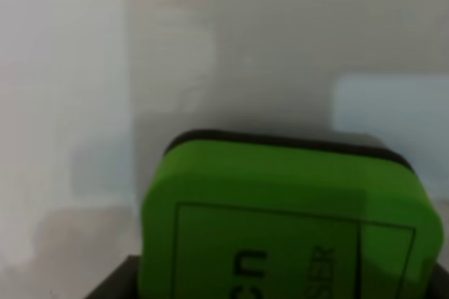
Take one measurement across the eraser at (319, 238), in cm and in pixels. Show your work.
True size ≈ 5.8 cm
Edges: (142, 238), (442, 238)
Apparent size = 442 − 142 = 300 px
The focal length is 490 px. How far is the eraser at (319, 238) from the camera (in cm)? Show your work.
Depth = focal length × true size / apparent size = 490 × 5.8 / 300 = 9.5 cm
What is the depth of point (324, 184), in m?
0.093
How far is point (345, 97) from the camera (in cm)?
12.3
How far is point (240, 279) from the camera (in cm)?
9.9
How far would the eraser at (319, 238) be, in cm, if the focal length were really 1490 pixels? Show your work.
Depth = focal length × true size / apparent size = 1490 × 5.8 / 300 = 28.8 cm
